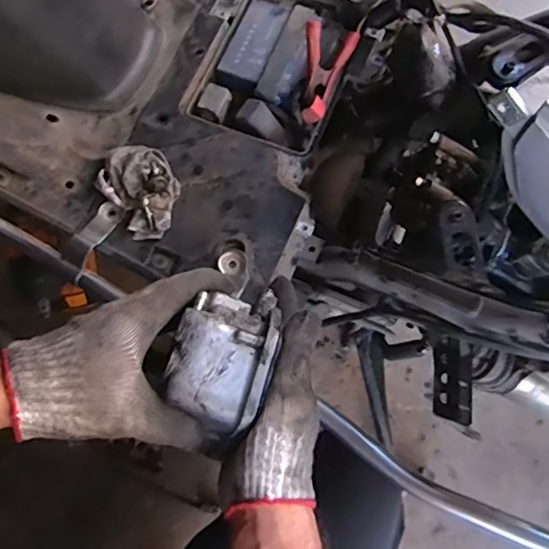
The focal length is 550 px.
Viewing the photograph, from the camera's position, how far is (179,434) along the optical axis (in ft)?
1.132

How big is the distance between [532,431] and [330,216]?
0.493 m

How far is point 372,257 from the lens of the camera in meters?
0.525

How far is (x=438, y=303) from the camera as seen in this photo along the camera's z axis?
45.8 cm

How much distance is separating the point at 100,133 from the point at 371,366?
49.7 centimetres

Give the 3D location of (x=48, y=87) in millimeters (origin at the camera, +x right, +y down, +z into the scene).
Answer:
(-243, -200, 564)

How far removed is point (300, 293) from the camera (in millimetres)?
604

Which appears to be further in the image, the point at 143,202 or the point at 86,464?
the point at 86,464

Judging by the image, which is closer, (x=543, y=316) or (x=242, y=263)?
(x=543, y=316)

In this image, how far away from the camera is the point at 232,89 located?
632 mm

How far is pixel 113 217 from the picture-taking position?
0.571 meters

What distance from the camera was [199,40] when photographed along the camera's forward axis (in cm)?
62.5

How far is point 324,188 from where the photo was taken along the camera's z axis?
0.675 meters

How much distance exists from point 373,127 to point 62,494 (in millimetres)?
663

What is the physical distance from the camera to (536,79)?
1.064 metres

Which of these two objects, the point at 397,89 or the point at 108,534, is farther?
the point at 108,534

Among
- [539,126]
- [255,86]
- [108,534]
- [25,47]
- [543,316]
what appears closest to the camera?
[539,126]

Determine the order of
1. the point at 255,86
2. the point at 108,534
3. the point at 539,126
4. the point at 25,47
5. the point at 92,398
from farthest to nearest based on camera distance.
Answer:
the point at 108,534 > the point at 255,86 > the point at 25,47 > the point at 92,398 > the point at 539,126

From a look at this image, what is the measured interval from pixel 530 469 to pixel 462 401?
1.692 ft

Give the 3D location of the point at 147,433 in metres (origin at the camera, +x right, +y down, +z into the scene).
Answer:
(-0.079, 0.097, 0.337)

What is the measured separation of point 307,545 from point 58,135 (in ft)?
1.608

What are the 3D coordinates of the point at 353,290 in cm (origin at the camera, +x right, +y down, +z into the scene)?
(8.5, 1.7, 60.2)

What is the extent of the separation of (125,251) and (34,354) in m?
0.241
